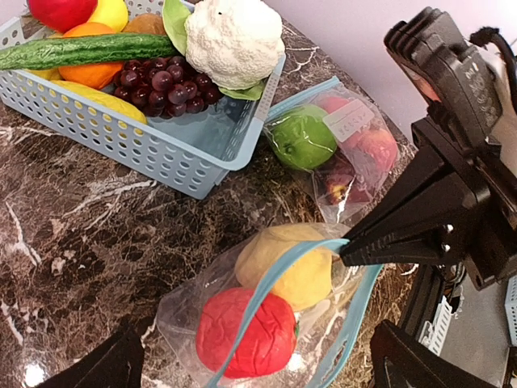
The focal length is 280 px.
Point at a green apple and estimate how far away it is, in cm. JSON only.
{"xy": [304, 141], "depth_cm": 29.0}
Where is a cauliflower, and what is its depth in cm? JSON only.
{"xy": [236, 46], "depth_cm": 23.8}
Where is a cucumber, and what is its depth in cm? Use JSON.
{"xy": [44, 54], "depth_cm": 16.1}
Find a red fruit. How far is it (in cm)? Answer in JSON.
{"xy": [61, 15], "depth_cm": 18.6}
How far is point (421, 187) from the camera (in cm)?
12.6
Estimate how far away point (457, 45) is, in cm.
6.3
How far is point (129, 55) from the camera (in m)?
0.227
